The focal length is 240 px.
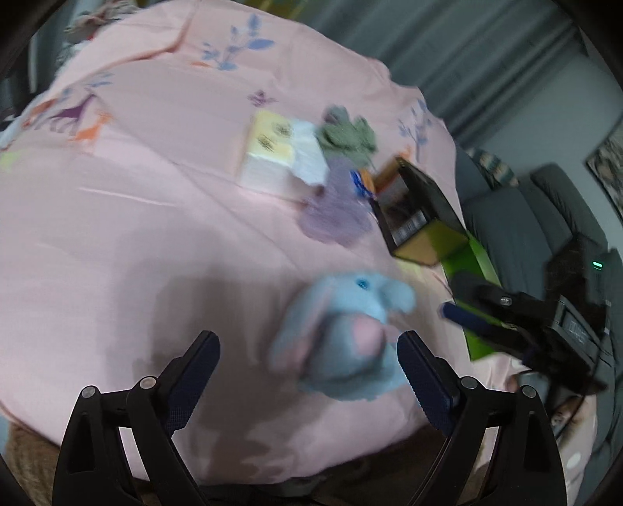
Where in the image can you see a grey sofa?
(525,217)

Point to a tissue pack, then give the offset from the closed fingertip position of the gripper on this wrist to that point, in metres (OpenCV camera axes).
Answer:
[280, 159], offset (-0.029, -0.143, 0.097)

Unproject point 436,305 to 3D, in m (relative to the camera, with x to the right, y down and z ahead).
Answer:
(0.200, 0.062, 0.337)

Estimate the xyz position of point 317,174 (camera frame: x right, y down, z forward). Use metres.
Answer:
(0.009, -0.092, 0.229)

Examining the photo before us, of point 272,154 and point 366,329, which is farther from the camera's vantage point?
point 272,154

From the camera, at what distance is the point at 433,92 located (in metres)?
0.893

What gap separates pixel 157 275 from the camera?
15.1cm

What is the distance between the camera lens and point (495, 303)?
0.354 feet

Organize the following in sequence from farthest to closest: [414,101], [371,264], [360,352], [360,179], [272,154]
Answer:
[414,101] → [360,179] → [371,264] → [272,154] → [360,352]

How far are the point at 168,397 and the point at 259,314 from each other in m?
0.122

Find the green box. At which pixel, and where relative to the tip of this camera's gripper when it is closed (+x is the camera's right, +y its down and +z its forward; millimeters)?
(474, 265), offset (299, -36, 229)

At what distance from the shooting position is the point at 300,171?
22.5cm

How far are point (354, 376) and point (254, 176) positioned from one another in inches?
8.37

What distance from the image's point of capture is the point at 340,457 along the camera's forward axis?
5.99 inches

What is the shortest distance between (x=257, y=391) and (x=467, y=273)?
161mm

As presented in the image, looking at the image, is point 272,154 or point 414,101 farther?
point 414,101

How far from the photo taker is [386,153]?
58.5 cm

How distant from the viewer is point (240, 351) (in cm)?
15.9

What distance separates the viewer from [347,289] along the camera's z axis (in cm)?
15.7

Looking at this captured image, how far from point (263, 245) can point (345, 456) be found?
8.06 inches
